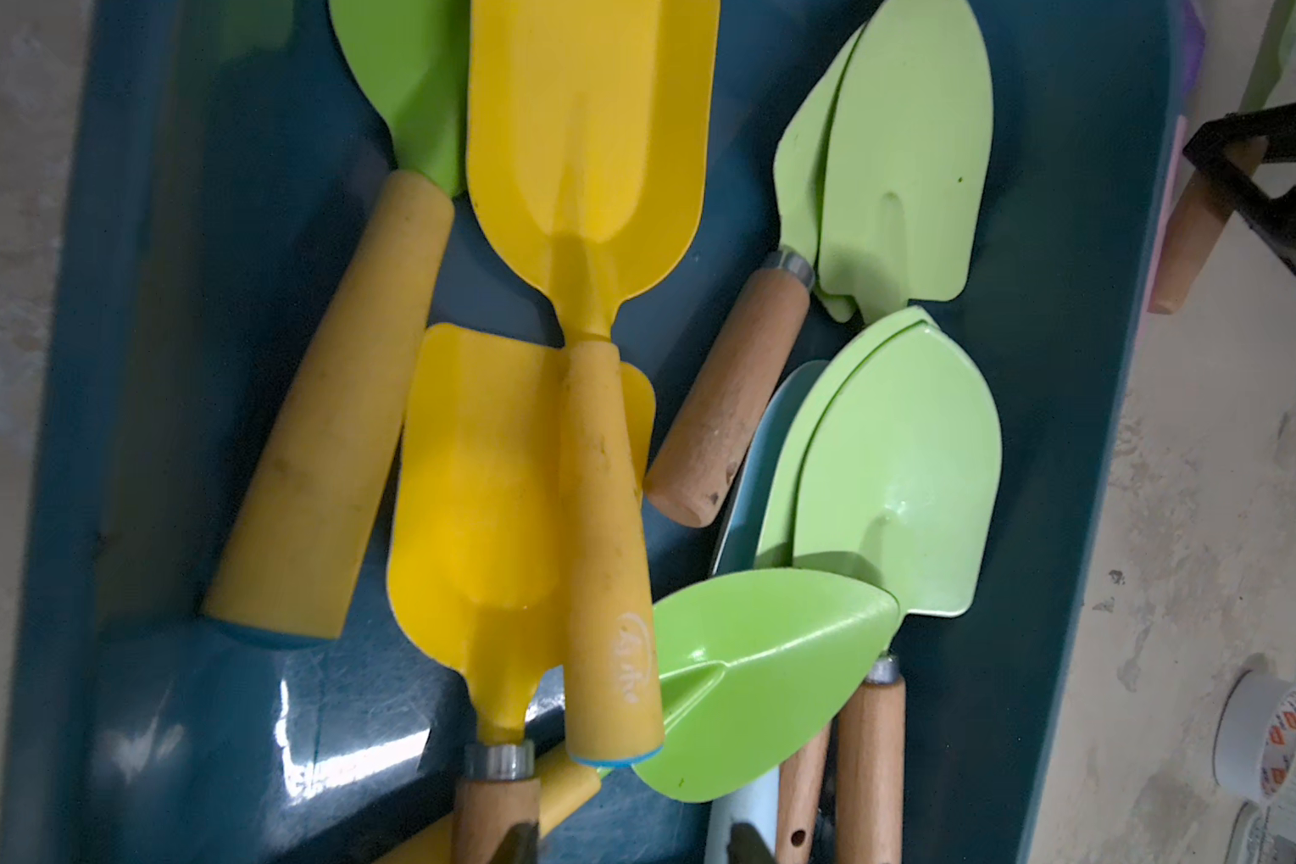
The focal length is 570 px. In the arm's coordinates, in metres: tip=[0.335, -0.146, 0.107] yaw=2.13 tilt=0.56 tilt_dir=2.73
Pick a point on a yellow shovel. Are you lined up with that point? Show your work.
Yellow shovel: at (469, 518)
Going straight down, the gripper lands at: (524, 637)
Error right in the picture: about -0.012 m
Error up in the picture: about 0.032 m
Picture right, in the arm's axes = (cos(yaw), sin(yaw)) = (cos(2.13), sin(2.13)) = (-0.531, 0.848)
Picture up, in the arm's axes = (-sin(yaw), cos(yaw)) = (-0.848, -0.531)
Move = error right * picture right + error up * picture up = -0.012 * (-0.531, 0.848) + 0.032 * (-0.848, -0.531) = (-0.021, -0.027) m
New position = tip + move = (0.335, -0.146) + (-0.021, -0.027) = (0.314, -0.173) m
Length of the move = sqrt((-0.021)^2 + (-0.027)^2) = 0.034 m
Lined up (within 0.02 m)? 0.034 >= 0.02, so no
